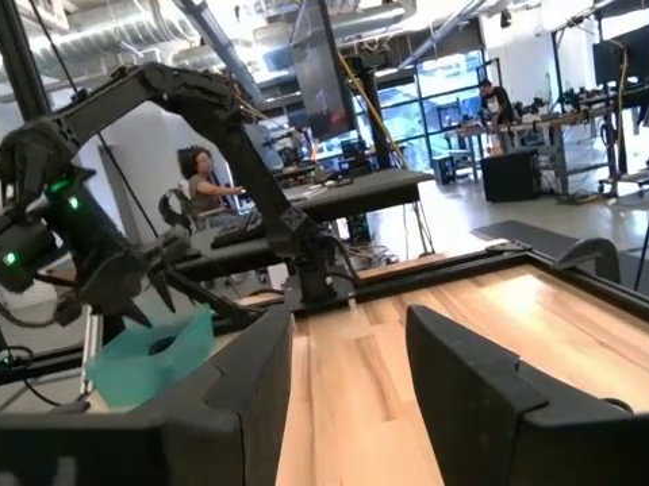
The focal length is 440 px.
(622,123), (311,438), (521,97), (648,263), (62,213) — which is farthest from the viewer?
(521,97)

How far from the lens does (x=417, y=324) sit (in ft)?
0.316

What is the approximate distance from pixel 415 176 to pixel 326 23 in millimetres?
432

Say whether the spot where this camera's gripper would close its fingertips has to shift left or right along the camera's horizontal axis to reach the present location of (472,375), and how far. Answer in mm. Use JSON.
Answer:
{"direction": "right", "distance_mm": 17}

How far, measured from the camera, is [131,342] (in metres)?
0.664

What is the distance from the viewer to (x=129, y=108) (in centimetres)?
53.0

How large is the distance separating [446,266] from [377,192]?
0.368m

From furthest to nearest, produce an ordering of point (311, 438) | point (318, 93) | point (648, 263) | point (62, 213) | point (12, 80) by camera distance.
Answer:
point (648, 263)
point (318, 93)
point (12, 80)
point (62, 213)
point (311, 438)

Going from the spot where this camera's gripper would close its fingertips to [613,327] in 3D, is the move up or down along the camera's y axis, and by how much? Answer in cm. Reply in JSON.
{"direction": "down", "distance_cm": 7.8}

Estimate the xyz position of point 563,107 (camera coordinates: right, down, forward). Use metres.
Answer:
(2.550, -1.453, 4.727)

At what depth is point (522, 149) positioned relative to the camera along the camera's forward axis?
16.245 feet

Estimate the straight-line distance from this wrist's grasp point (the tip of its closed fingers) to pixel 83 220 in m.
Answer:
0.468

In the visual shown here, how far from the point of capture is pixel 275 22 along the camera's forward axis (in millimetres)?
4774

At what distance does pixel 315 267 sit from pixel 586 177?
16.071 feet

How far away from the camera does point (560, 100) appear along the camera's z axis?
4.662 metres

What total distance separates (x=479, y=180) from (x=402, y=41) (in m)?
2.050

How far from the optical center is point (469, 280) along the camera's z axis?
75.4 cm

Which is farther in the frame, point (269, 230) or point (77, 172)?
point (269, 230)

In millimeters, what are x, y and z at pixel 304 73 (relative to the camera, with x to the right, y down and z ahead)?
(-64, -539, 1391)

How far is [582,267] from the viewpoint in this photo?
655mm

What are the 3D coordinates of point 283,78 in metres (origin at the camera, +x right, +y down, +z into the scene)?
(-0.487, -1.921, 5.110)

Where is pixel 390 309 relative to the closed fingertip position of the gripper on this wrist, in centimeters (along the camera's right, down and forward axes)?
(9.7, 8.8, 59.4)

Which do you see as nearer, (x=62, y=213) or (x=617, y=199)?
(x=62, y=213)

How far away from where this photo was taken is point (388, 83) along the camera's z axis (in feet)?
17.809

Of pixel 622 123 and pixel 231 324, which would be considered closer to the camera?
pixel 231 324

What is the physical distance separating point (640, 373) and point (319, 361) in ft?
1.151

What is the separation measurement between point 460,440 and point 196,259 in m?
1.104
